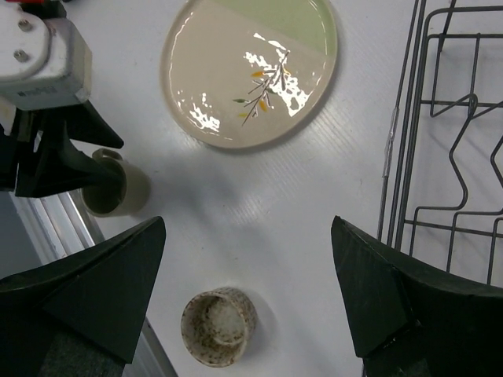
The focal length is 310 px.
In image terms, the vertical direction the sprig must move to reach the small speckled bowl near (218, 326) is down.
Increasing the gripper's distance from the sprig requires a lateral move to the left.
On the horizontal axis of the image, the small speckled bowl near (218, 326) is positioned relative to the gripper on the left.
